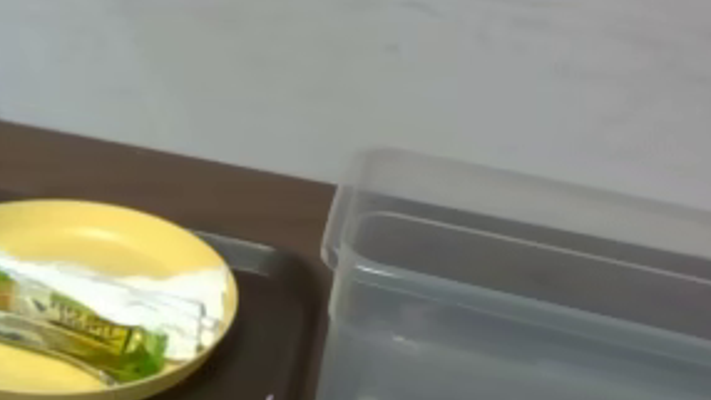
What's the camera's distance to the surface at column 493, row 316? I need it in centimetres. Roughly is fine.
35 centimetres.
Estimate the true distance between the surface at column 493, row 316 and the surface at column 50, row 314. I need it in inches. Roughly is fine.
8 inches.
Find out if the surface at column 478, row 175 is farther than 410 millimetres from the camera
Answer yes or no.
Yes.
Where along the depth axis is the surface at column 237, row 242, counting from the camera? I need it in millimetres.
495 millimetres.
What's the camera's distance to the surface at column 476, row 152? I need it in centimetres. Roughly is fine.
62 centimetres.
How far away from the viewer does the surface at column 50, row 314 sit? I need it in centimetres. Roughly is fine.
37 centimetres.
